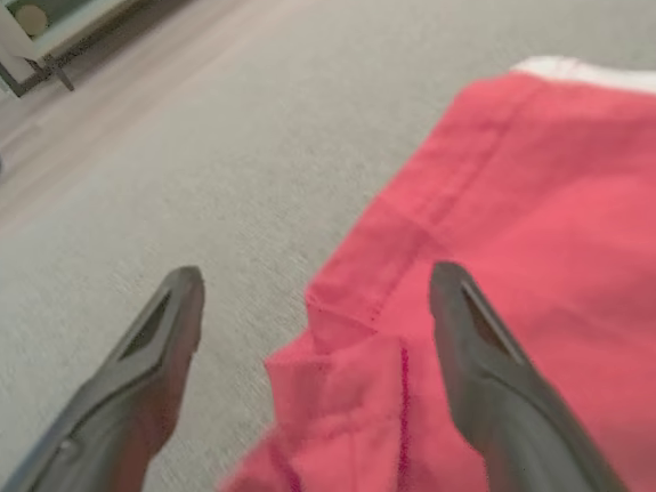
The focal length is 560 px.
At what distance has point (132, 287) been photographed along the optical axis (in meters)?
0.295

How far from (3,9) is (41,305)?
186.8 cm

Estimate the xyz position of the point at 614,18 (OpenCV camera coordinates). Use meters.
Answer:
(0.146, -0.116, 0.287)

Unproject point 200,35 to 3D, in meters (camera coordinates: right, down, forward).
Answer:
(-0.398, -0.655, 1.727)

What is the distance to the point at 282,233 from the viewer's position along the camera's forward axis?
0.884 ft

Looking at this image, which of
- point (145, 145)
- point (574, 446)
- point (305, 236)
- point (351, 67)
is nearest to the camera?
point (574, 446)

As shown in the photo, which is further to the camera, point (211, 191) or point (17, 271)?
point (17, 271)

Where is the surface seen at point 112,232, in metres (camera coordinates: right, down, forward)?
(-0.137, -0.009, 0.351)

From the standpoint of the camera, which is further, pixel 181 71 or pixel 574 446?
pixel 181 71

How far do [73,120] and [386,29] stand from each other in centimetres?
148.7

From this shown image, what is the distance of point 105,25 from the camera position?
6.976ft

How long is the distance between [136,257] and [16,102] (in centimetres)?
204.6

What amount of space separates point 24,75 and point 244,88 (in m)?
1.886

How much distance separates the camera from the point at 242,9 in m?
1.739

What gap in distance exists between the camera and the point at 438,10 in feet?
1.250

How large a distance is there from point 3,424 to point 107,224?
0.139m

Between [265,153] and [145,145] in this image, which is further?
[145,145]

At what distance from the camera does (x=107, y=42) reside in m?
2.091

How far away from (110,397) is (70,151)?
1568 mm

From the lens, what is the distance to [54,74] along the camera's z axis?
202.2 centimetres

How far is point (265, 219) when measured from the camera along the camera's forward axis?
0.282m

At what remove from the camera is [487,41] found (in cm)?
31.9

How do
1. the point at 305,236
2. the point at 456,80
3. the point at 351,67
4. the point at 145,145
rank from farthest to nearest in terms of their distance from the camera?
the point at 145,145, the point at 351,67, the point at 456,80, the point at 305,236
